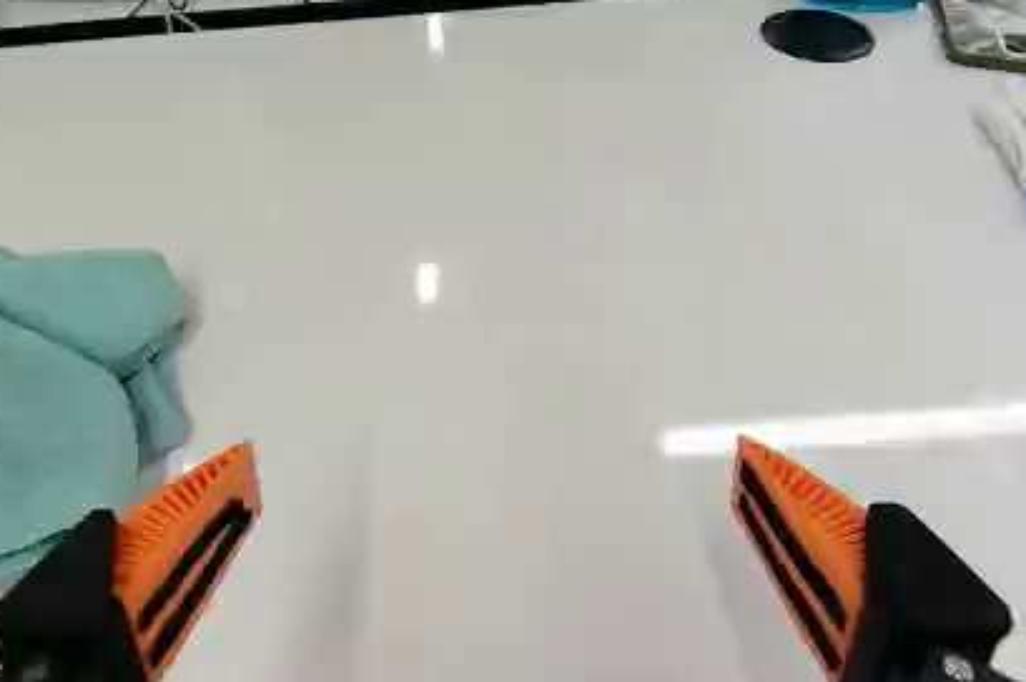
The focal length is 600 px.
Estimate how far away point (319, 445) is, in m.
0.282
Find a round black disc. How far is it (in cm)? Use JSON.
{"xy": [801, 33], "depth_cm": 50.5}
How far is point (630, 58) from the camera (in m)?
0.494
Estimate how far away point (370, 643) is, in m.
0.229
